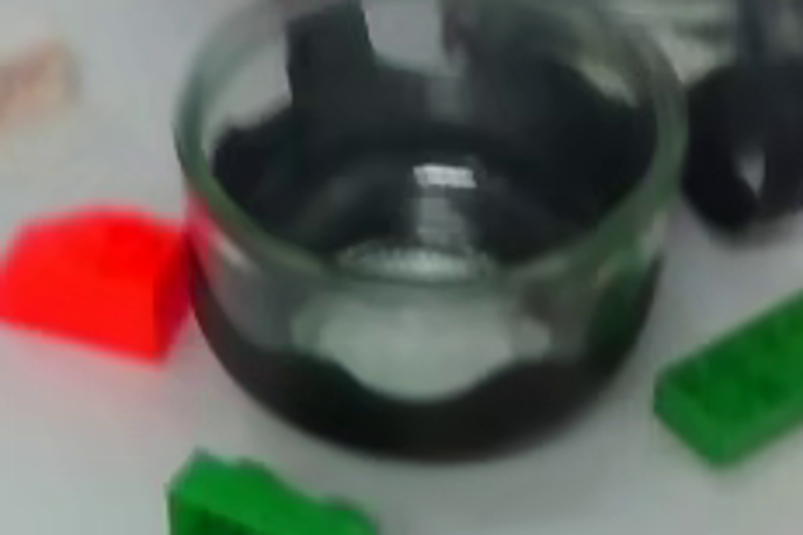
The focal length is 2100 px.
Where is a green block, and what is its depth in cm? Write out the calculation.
Pixel: (797, 359)
Endpoints: (737, 330), (794, 425)
Apparent span = √((794 − 737)² + (425 − 330)²) = 111 px
Real span ≈ 1.8 cm
Depth = focal length × real span ÷ apparent span = 2100 × 1.8 ÷ 111 = 34.1 cm
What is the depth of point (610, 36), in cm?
32.8
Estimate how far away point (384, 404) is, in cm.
31.6
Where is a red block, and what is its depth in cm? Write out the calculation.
Pixel: (95, 279)
Endpoints: (7, 251), (182, 297)
Apparent span = √((182 − 7)² + (297 − 251)²) = 181 px
Real span ≈ 3.1 cm
Depth = focal length × real span ÷ apparent span = 2100 × 3.1 ÷ 181 = 36.0 cm
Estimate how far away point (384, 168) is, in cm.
35.6
